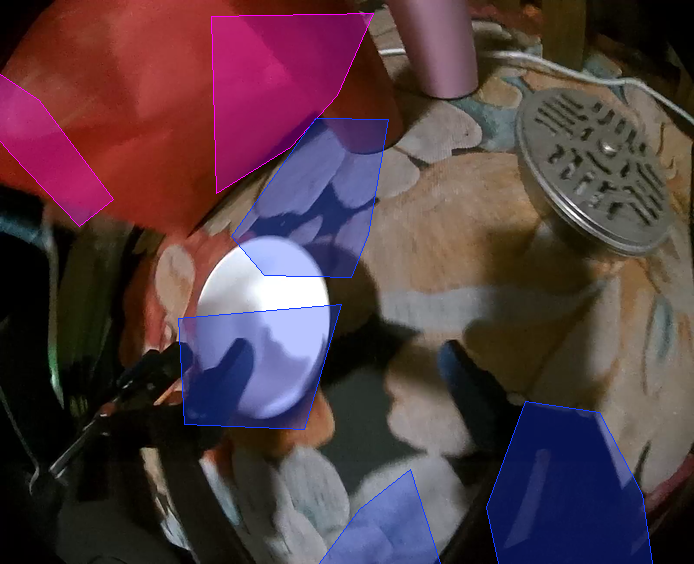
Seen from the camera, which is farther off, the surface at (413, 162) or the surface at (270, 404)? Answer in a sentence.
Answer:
I think the surface at (413, 162).
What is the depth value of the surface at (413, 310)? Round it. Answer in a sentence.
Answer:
The surface at (413, 310) sits about 0.16 meters away.
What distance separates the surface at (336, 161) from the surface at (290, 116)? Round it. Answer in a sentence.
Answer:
My estimate is 0.06 meters.
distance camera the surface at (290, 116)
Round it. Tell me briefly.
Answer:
0.20 meters, roughly.
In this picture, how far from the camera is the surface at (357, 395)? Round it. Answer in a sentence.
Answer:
I'd estimate 0.17 meters.
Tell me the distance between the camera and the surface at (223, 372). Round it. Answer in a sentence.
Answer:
It's 0.09 meters away.
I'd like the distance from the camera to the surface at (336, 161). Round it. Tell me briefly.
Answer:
0.22 meters from the camera.
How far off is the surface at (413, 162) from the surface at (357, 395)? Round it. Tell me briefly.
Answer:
About 0.18 meters.
